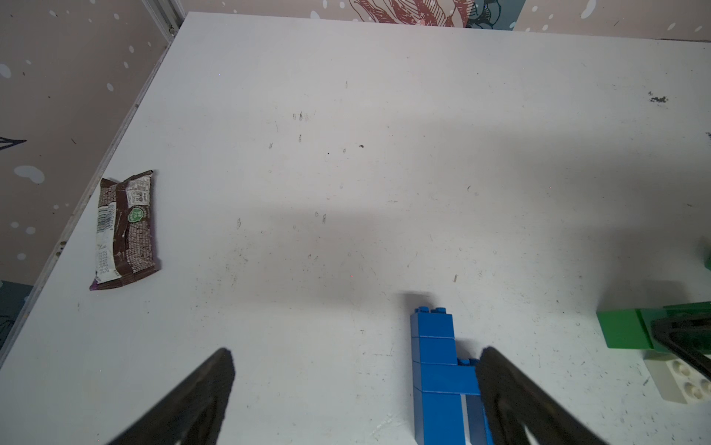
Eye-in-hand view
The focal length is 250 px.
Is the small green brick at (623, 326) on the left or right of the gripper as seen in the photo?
Right.
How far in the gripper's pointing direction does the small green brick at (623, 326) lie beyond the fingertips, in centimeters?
~10.1 centimeters.
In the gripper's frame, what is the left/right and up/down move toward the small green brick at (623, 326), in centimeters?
Right by 25.0 centimeters, down by 10.2 centimeters.
